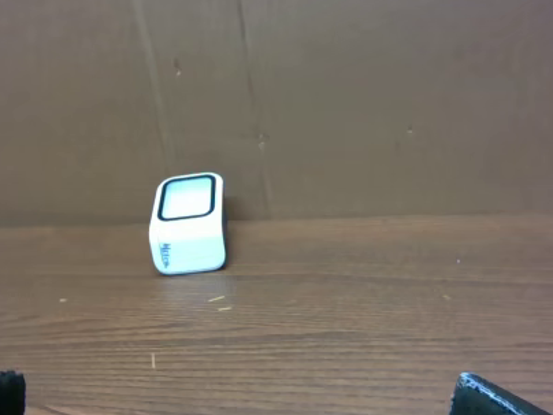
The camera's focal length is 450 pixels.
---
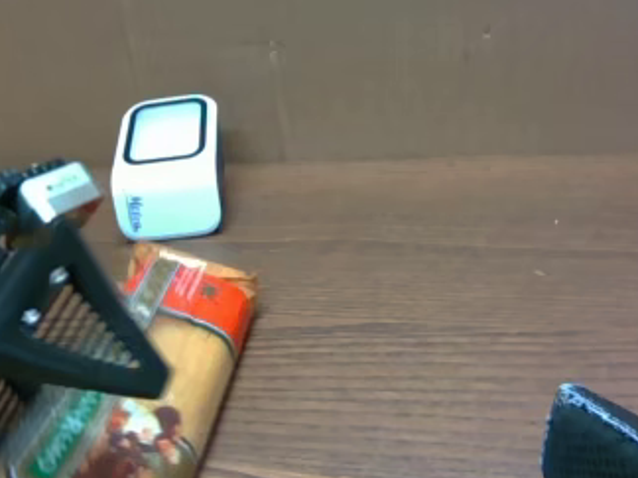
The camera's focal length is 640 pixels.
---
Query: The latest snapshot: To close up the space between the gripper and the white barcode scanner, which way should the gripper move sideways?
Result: Left
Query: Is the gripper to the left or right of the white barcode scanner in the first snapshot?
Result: Right
